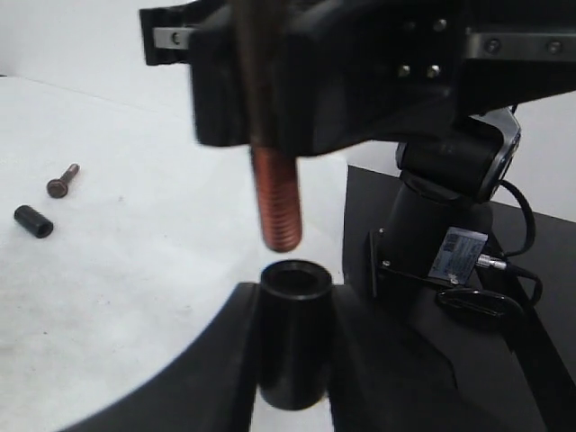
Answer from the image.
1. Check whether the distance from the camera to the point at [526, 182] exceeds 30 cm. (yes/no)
yes
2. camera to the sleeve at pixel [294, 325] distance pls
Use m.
0.102 m from the camera.
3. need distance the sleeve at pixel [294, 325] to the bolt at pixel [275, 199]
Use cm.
I get 3.2 cm.
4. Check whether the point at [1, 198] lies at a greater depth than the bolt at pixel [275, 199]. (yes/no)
yes
